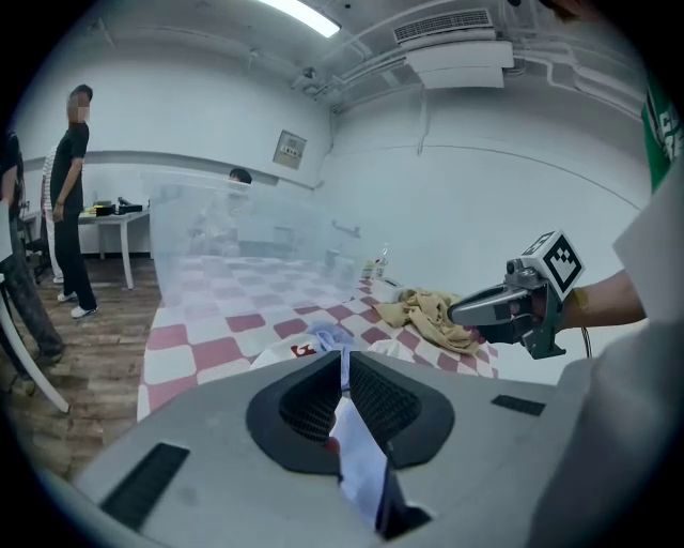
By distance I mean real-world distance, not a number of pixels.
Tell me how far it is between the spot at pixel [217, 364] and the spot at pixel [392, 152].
~2.36 m.
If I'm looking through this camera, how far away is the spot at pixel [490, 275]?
~1.12 m.
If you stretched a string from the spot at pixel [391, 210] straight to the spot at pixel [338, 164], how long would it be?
~1.38 m.
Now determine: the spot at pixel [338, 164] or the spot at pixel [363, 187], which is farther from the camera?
The spot at pixel [338, 164].
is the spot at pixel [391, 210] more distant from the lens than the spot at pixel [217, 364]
Yes.
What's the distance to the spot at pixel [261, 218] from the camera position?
~0.28 m.
